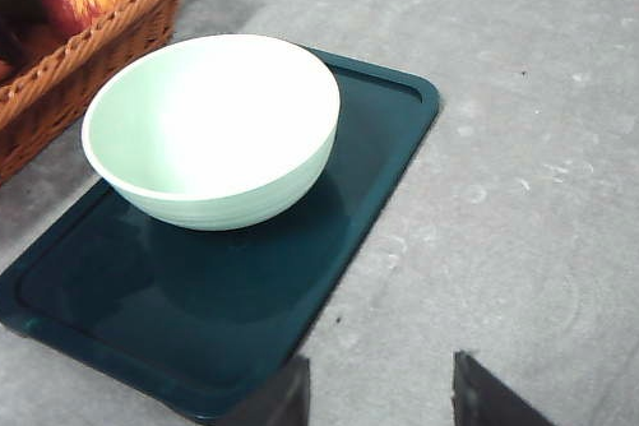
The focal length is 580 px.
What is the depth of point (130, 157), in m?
0.308
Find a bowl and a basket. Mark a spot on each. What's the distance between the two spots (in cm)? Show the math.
Bowl: at (208, 133), depth ≈ 34.8 cm
Basket: at (32, 107), depth ≈ 34.6 cm
Gap across the image ≈ 10.5 cm
Depth gap = 34.8 - 34.6 = 0.2 cm
Total distance = sqrt(gap across the image^2 + depth gap^2) = sqrt(10.5^2 + 0.2^2) = 10.5 cm
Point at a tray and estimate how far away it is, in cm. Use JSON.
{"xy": [188, 315], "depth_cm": 29.6}
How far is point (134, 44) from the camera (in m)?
0.403
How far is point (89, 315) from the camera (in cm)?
29.7
